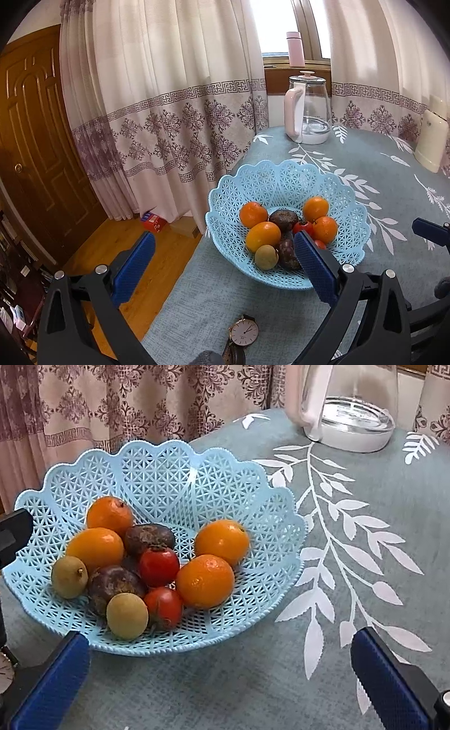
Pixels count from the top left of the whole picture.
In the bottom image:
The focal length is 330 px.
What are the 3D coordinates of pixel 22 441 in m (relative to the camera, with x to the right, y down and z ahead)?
(-0.883, -0.458, 1.171)

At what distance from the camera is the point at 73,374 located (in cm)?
96.0

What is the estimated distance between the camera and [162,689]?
18.0 centimetres

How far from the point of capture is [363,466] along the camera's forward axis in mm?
393

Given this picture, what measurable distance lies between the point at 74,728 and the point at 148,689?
53mm

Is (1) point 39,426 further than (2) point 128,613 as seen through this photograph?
Yes

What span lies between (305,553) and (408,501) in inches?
6.53

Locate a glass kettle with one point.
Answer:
(351, 386)

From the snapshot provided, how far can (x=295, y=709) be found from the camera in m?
0.173

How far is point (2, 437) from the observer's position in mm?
1146

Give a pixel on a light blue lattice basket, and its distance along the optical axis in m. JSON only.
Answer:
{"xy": [169, 487], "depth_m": 0.301}

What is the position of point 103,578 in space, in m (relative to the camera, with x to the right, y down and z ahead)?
(-0.078, 0.020, 0.200)

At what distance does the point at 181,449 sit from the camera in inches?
11.66

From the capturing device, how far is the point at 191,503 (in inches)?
11.73

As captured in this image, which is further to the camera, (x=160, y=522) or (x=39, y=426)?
(x=39, y=426)

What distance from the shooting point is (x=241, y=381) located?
0.637m

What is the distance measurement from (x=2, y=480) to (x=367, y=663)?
5.505 ft

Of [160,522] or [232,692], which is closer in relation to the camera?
[232,692]

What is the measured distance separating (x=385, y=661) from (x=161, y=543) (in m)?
0.178
